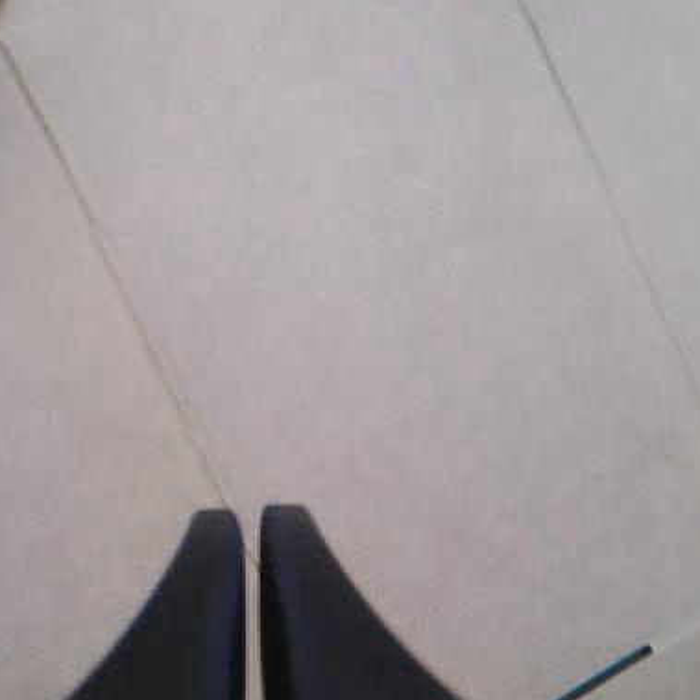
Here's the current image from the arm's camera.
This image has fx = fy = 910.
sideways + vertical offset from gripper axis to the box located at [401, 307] 5.3 centimetres to the right, 2.8 centimetres down
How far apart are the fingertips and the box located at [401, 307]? 19.9 centimetres
